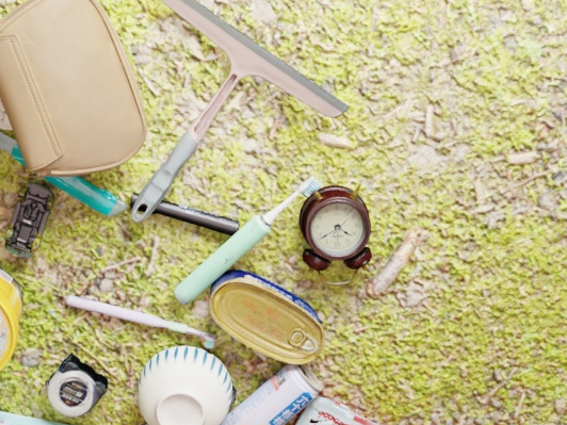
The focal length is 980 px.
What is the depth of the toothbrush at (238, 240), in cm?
113.8
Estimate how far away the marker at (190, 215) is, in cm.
115.5
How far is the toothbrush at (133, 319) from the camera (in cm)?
119.3
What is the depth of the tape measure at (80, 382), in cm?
121.1
